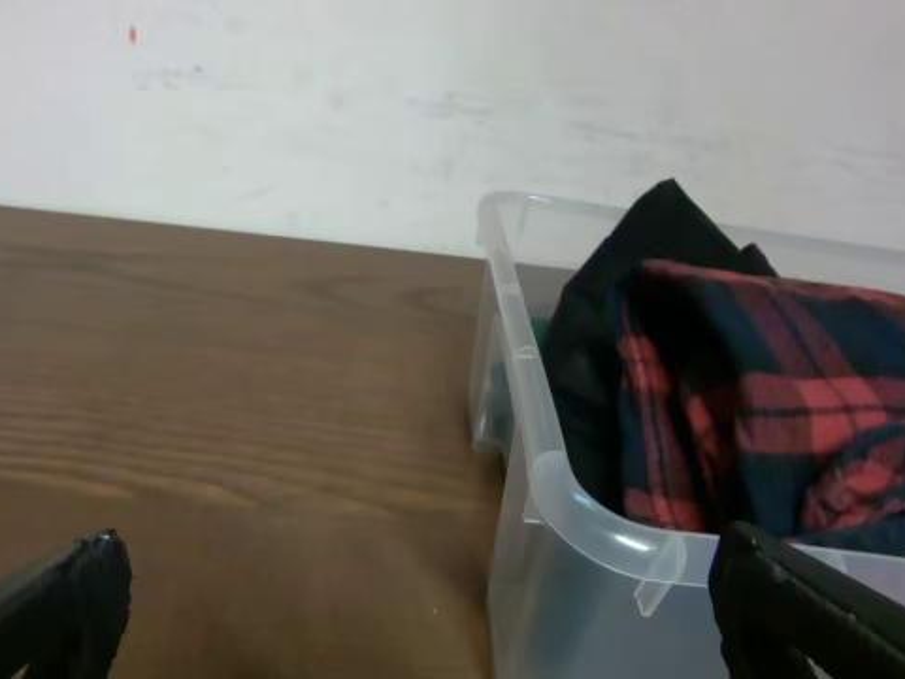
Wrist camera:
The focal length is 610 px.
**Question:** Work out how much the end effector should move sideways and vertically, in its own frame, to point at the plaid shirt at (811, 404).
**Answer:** In the end effector's frame, pointing the fingers straight at the plaid shirt at (811, 404) calls for a shift of 0.136 m to the right and 0.036 m down.

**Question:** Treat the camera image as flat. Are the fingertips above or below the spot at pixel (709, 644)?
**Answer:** In the camera image, the fingertips are above the spot at pixel (709, 644).

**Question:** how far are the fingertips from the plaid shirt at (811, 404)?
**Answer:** Around 0.174 m, I'd say.

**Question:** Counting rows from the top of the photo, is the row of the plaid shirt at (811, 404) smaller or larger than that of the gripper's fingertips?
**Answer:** The row number is smaller for the plaid shirt at (811, 404).

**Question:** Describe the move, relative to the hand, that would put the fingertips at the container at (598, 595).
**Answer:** 0.056 m to the right, 0.070 m down and 0.054 m forward, gripper frame.

